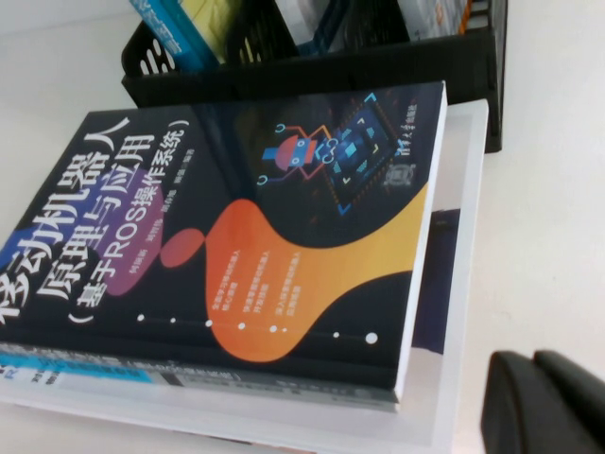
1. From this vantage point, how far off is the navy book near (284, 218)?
That's 11.3 inches.
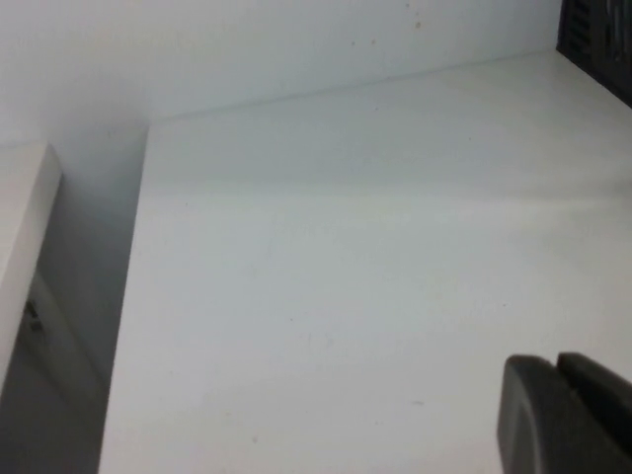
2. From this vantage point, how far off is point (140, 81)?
That's 20.0 inches.
